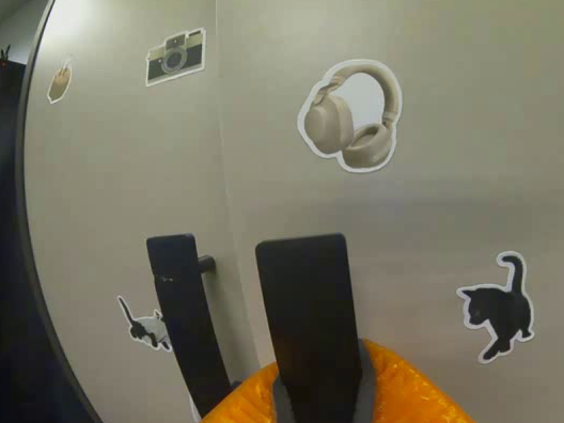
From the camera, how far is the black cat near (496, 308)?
I'd say 13.9 centimeters.
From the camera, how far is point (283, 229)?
I'd say 17.2 centimeters.
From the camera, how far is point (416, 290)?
I'd say 15.3 centimeters.
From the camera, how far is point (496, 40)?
I'd say 12.8 centimeters.
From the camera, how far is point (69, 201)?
I'd say 24.9 centimeters.
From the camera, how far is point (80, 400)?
I'd say 27.5 centimeters.
